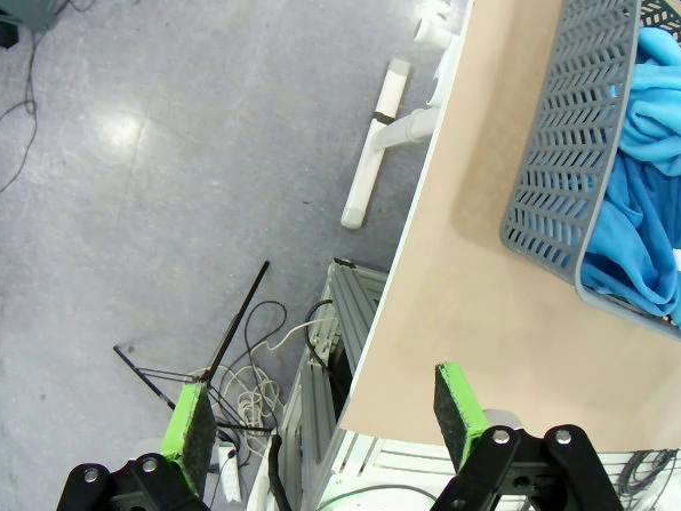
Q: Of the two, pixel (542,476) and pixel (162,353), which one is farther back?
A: pixel (162,353)
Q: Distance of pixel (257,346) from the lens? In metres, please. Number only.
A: 1.27
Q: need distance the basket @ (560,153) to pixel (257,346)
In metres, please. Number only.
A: 1.15
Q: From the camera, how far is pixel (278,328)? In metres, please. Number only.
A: 1.27
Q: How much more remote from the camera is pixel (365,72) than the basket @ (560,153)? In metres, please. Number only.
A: 0.85
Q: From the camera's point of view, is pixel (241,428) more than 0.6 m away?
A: Yes
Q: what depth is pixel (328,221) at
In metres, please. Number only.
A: 1.21
